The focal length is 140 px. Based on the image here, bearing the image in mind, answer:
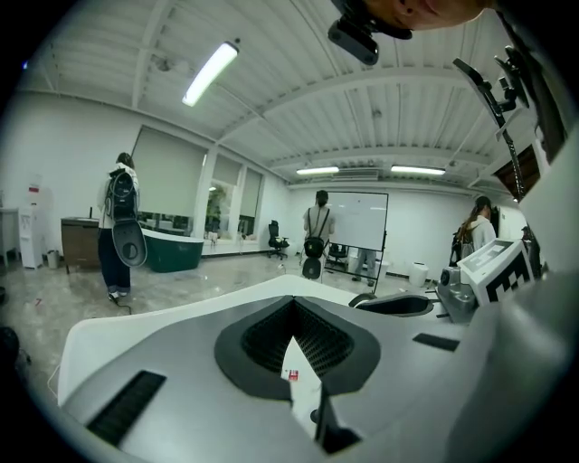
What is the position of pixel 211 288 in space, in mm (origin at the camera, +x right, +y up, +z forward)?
(-1153, -831, 1698)

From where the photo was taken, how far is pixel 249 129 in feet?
7.827

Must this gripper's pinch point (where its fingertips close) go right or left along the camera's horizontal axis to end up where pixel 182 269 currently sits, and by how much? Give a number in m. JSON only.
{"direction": "left", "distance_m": 1.862}

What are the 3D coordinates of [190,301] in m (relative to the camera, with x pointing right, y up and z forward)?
(-1.187, -0.839, 1.271)

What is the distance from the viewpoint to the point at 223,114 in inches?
74.49

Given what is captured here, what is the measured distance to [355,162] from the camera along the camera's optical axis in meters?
3.131

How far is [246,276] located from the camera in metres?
2.404

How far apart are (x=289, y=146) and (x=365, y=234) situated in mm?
2589

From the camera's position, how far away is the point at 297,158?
11.078 feet

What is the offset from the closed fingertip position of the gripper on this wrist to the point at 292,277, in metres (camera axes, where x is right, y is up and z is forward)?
(-0.003, -0.371, 1.074)

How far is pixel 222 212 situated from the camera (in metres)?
3.257

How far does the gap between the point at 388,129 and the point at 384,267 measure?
2.942 meters

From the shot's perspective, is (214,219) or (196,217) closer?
(196,217)

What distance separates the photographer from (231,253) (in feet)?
11.159

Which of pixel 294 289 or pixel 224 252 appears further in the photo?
pixel 224 252

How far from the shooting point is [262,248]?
14.367 ft

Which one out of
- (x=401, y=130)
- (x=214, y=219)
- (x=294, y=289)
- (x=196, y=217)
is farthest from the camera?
(x=214, y=219)

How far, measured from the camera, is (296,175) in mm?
4623

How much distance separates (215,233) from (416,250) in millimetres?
5268

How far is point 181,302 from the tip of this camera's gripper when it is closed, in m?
1.847

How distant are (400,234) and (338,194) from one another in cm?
257.7

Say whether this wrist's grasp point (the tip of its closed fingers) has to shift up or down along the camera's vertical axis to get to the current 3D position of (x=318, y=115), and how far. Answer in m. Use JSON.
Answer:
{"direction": "up", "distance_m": 1.957}

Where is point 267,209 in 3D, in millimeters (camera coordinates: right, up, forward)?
(-804, 672, 4363)

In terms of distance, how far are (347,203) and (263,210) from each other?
2.802 meters

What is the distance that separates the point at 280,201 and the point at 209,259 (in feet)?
9.940

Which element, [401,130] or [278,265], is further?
[278,265]

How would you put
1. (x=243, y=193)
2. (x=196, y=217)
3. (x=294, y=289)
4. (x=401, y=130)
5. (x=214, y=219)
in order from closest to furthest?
1. (x=294, y=289)
2. (x=401, y=130)
3. (x=196, y=217)
4. (x=214, y=219)
5. (x=243, y=193)
